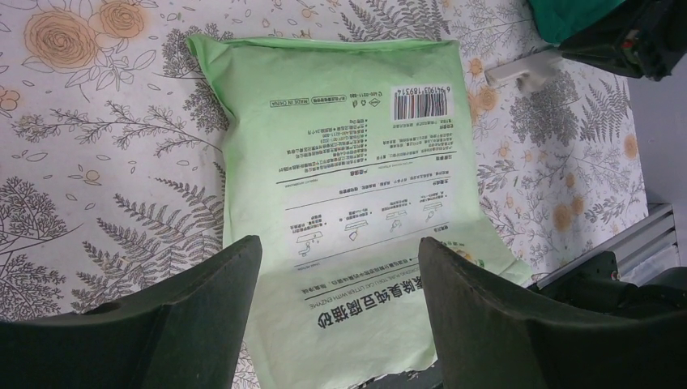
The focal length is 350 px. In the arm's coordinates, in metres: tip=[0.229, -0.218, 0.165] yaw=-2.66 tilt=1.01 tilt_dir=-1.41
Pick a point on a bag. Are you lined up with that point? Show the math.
Bag: at (352, 170)
Spot straight below the gripper: (257, 230)
Gap right in the image: about 0.074 m
Gap up in the image: about 0.051 m
Image right, in the arm's axes = (cos(yaw), sin(yaw)) = (cos(-2.66), sin(-2.66)) = (-0.886, -0.463)
Image up, in the arm's axes = (-sin(yaw), cos(yaw)) = (0.463, -0.886)
Move = gap right * image right + gap up * image up = 0.074 * (-0.886, -0.463) + 0.051 * (0.463, -0.886) = (-0.042, -0.079) m
Goal = tip + move = (0.229, -0.218) + (-0.042, -0.079) = (0.187, -0.297) m
Distance to move = sqrt((-0.042)^2 + (-0.079)^2) = 0.089 m
Lined up (within 0.02 m)? 0.089 >= 0.02, so no
